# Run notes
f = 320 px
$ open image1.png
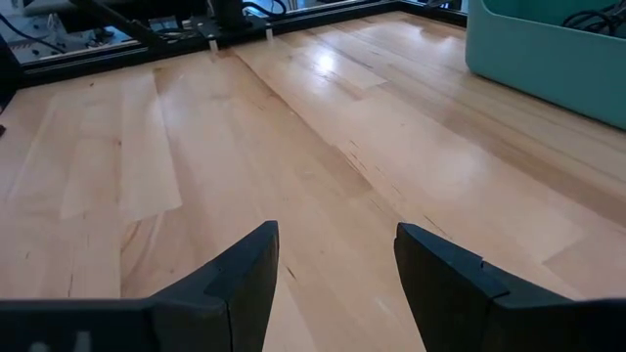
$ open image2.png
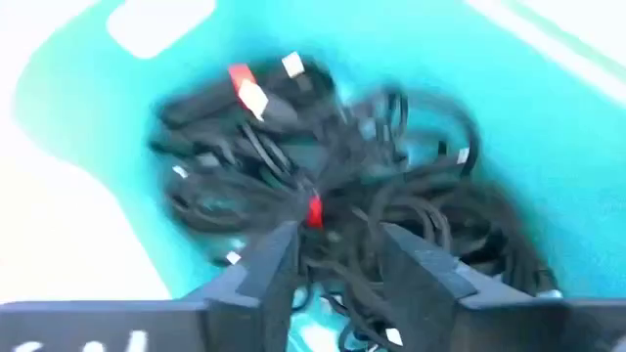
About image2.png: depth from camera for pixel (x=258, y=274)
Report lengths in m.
around 0.067 meters

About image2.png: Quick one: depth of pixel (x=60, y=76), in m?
around 0.161 meters

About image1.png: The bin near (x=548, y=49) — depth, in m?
around 0.304 meters

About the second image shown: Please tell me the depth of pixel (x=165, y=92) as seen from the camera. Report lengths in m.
around 0.206 meters

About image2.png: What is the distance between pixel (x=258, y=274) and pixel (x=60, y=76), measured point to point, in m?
around 0.167 meters

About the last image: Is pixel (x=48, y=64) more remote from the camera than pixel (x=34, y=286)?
no

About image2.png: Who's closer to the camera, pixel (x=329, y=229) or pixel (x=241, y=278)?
pixel (x=241, y=278)

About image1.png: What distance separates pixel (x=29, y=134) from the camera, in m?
around 0.368 meters

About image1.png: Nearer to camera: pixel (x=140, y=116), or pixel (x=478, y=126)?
pixel (x=478, y=126)

